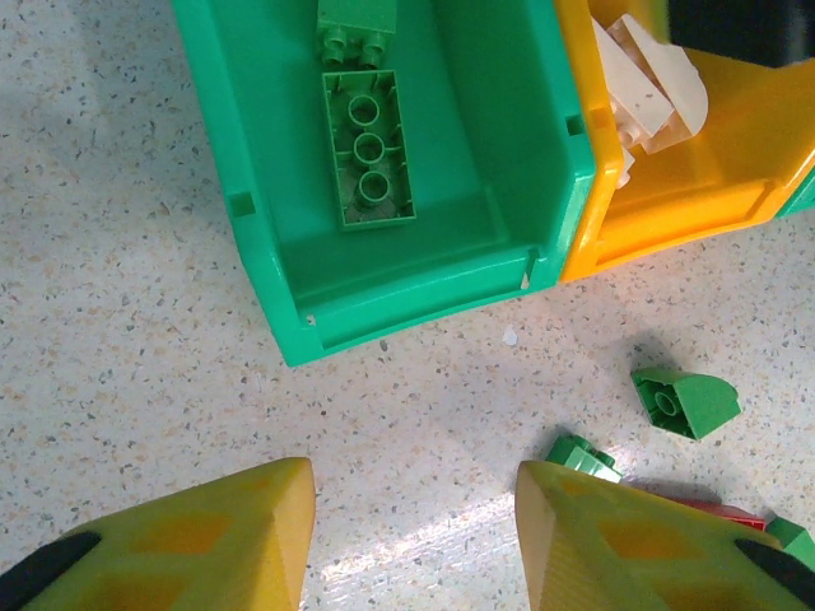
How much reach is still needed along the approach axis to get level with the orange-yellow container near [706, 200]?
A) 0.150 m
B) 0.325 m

A)

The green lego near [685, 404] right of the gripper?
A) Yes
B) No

A)

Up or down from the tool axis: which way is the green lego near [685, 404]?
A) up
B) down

B)

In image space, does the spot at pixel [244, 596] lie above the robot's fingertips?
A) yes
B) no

B)

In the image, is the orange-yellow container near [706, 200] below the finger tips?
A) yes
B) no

B)

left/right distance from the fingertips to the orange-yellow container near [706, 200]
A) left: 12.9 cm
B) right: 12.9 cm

B)

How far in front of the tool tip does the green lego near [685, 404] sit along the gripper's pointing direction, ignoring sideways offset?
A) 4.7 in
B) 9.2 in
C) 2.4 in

A)

